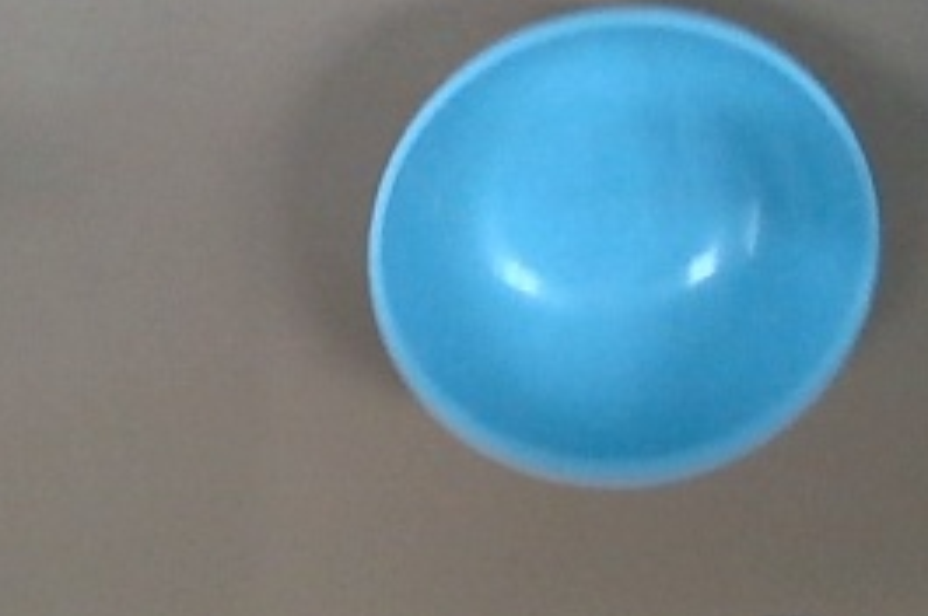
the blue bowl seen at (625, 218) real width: 13.6 cm
